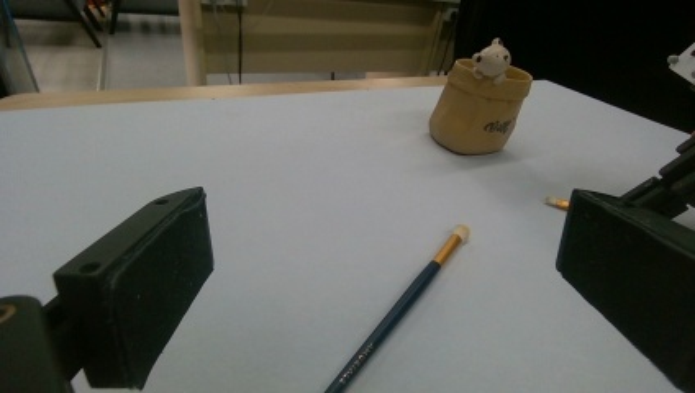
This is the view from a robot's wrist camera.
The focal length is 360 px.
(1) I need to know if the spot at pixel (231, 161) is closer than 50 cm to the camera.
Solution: Yep
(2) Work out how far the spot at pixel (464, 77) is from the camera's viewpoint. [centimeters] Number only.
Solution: 32.5
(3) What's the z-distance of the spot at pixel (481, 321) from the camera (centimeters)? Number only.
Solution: 19.0
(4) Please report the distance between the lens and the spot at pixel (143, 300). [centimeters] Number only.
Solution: 6.4
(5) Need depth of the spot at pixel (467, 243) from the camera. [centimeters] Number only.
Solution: 24.3
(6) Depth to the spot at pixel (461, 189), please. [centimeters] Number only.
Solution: 30.2
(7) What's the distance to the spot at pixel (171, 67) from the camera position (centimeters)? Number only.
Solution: 246.6
